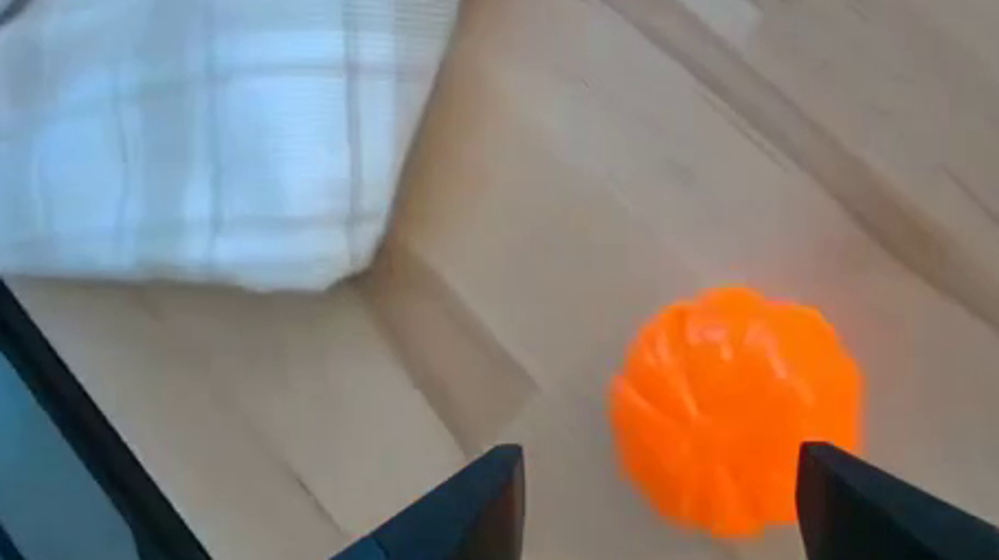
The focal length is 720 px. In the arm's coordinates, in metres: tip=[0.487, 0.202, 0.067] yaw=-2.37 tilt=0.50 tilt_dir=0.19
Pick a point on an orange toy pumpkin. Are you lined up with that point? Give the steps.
Orange toy pumpkin: pixel (736, 385)
Going straight down, the gripper lands at: (723, 430)
Offset right in the picture ≈ 0.002 m
Offset up in the picture ≈ 0.009 m
Picture right, in the arm's axes = (cos(yaw), sin(yaw)) = (cos(-2.37), sin(-2.37)) = (-0.717, -0.697)
Picture up, in the arm's axes = (-sin(yaw), cos(yaw)) = (0.697, -0.717)
Move = offset right * picture right + offset up * picture up = 0.002 * (-0.717, -0.697) + 0.009 * (0.697, -0.717) = (0.005, -0.008) m
Target = tip + move = (0.487, 0.202) + (0.005, -0.008) = (0.492, 0.194) m
Distance to move = sqrt(0.005^2 + (-0.008)^2) = 0.009 m
Lined up (within 0.02 m)? 0.009 < 0.02, so yes
